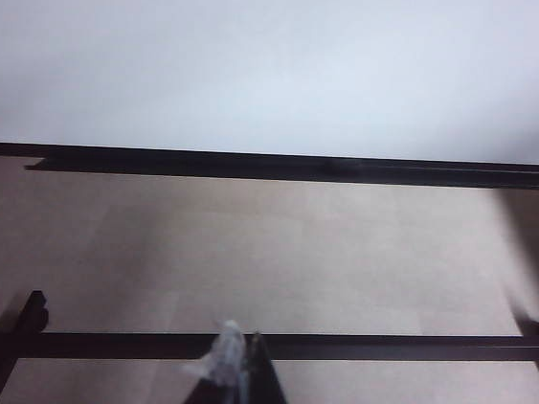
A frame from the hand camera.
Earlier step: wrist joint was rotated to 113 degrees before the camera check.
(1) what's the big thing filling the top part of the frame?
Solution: It looks like a whiteboard or a plain white panel with a dark edge.
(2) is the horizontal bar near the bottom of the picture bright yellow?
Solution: No, it's black or very dark.
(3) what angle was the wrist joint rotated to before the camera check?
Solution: 113 degrees
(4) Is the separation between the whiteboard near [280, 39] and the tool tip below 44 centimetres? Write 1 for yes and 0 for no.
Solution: 1
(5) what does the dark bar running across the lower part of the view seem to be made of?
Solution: It seems to be made of dark painted metal.
